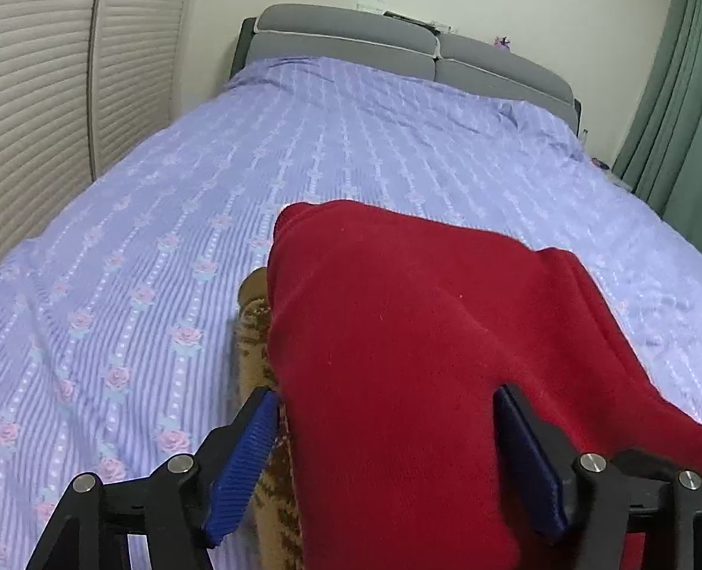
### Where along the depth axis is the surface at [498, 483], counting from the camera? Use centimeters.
About 7.8 cm.

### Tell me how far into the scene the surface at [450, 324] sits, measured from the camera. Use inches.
About 4.4 in from the camera.

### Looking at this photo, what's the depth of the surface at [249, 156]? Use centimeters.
Its depth is about 57.2 cm.

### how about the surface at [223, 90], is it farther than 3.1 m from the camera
No

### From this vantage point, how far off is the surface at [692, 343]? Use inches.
Close to 14.8 in.

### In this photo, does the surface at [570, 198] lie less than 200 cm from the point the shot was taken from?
Yes

